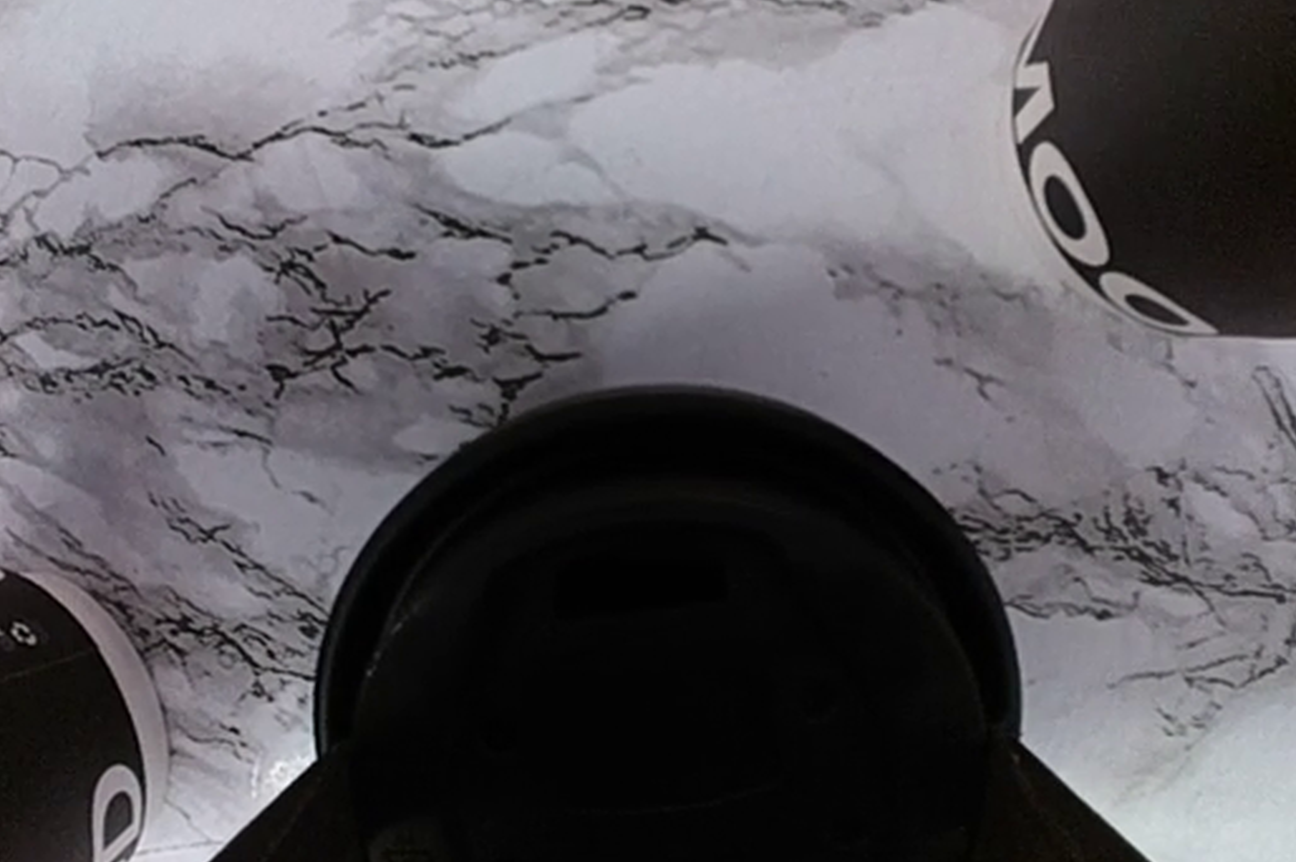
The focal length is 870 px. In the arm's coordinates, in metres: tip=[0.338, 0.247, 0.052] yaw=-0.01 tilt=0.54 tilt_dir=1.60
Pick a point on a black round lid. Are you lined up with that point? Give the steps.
Black round lid: pixel (666, 684)
Spot straight below the gripper: (669, 796)
Error right in the image ≈ 0.000 m
Error up in the image ≈ 0.017 m
Image right, in the arm's axes = (cos(yaw), sin(yaw)) = (cos(-0.01), sin(-0.01)) = (1.000, -0.010)
Image up, in the arm's axes = (-sin(yaw), cos(yaw)) = (0.010, 1.000)
Move = error right × image right + error up × image up = 0.000 × (1.000, -0.010) + 0.017 × (0.010, 1.000) = (0.000, 0.017) m
Target = tip + move = (0.338, 0.247) + (0.000, 0.017) = (0.338, 0.264) m
Length of the move = √(0.000² + 0.017²) = 0.017 m
Lined up (within 0.02 m)? 0.017 < 0.02, so yes
